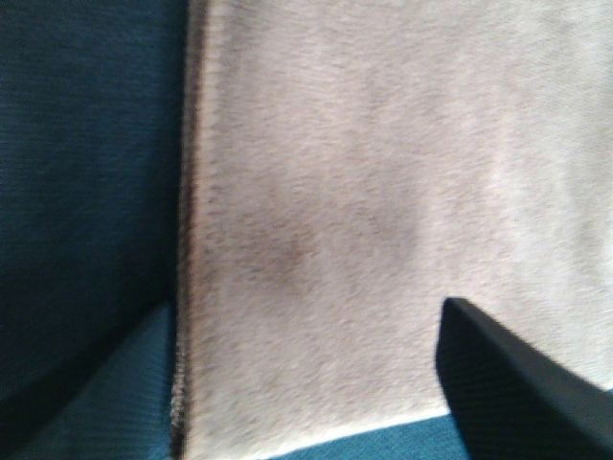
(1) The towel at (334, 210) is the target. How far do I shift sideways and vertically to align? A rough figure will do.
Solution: 1 centimeter right and 3 centimeters up.
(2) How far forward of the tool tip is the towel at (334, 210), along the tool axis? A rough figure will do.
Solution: That'd be 2 centimeters.
